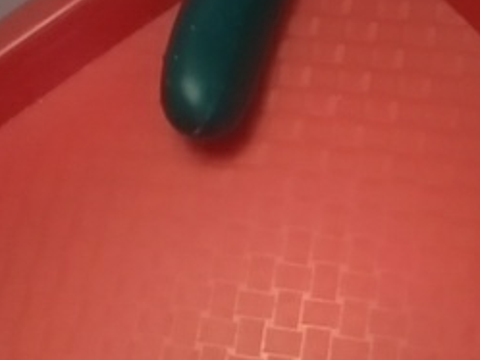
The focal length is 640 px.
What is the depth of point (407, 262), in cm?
16.1
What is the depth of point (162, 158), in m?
0.17
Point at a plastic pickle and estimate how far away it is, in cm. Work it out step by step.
Position in the image: (230, 14)
Edge pixels: (184, 0), (278, 36)
Span in the image = sqrt((278 - 184)^2 + (36 - 0)^2) = 101 px
True span ≈ 2.6 cm
Distance = focal length * true span / span in the image = 640 * 2.6 / 101 = 16.5 cm
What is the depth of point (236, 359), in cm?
15.8
